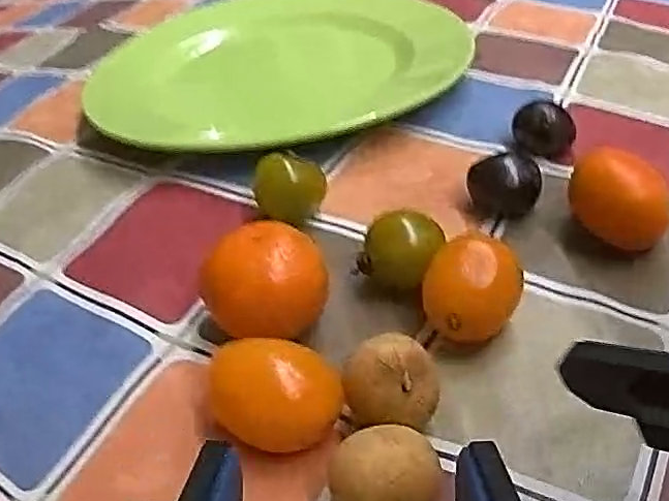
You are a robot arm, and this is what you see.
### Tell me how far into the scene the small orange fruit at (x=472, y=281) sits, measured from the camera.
182 mm

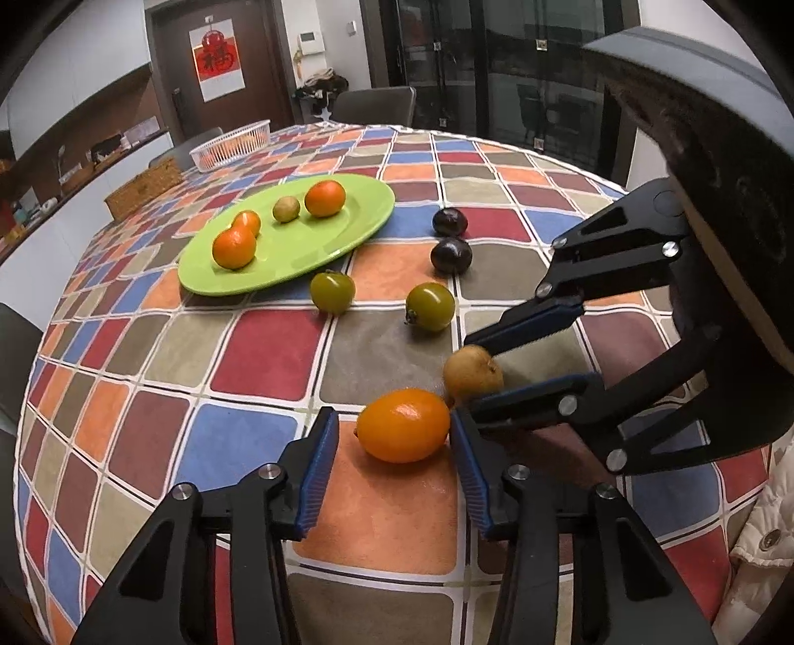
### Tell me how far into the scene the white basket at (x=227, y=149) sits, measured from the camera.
630 mm

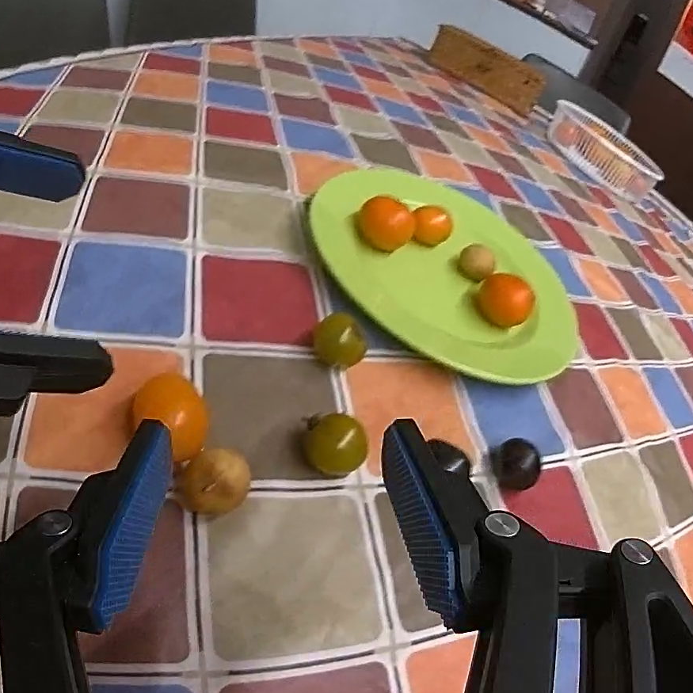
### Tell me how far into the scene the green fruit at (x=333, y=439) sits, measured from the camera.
197 mm

